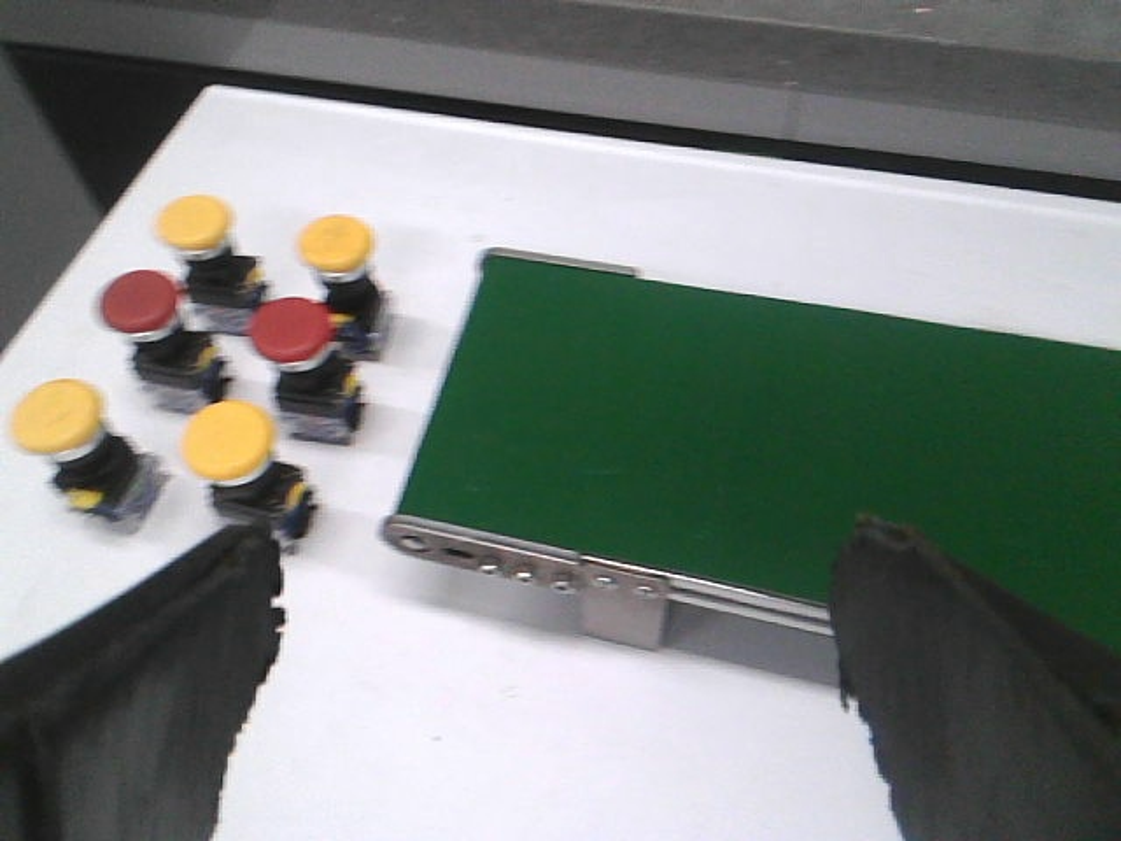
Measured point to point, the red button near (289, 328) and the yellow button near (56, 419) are 10 cm apart.
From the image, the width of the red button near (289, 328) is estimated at 4 cm.
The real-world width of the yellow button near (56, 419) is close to 4 cm.
